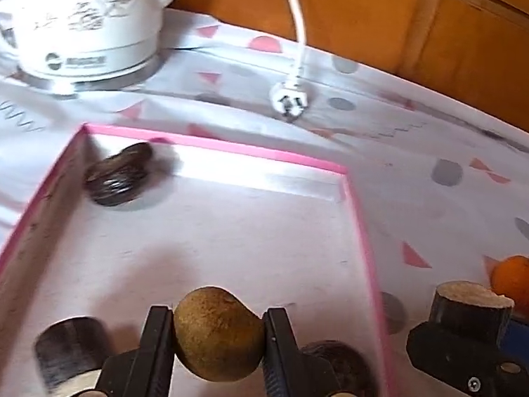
If this image were mirrored left-to-right, would the brown kiwi-like fruit at (218, 341) then be to the left or right of the dark wrinkled date-like fruit at (119, 175)?
=> left
Suppose a depth sensor's output is colored so far things are bright and near things are dark. Which of the dark wrinkled date-like fruit at (119, 175) or the brown kiwi-like fruit at (218, 341) shows up darker?
=> the brown kiwi-like fruit
Looking at a see-through print of this image from the printed side, is the brown kiwi-like fruit at (218, 341) to the right or left of the dark wrinkled date-like fruit at (119, 175)?
=> right
